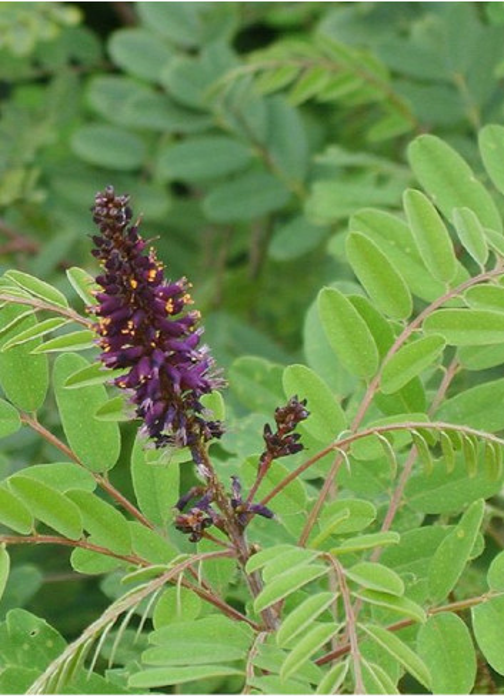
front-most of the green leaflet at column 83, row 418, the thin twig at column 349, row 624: The thin twig.
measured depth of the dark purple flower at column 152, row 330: 56.3 centimetres.
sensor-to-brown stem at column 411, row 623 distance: 59.7 centimetres.
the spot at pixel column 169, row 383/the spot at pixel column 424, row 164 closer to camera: The spot at pixel column 169, row 383.
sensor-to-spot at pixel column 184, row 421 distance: 57.2 centimetres.
